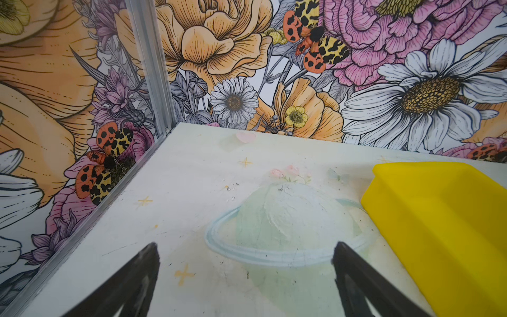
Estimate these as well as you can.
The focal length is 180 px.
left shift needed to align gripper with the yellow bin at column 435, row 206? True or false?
False.
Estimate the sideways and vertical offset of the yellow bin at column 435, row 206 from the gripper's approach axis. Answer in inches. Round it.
right: 13, down: 5
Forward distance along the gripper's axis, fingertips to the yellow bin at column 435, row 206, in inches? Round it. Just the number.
7
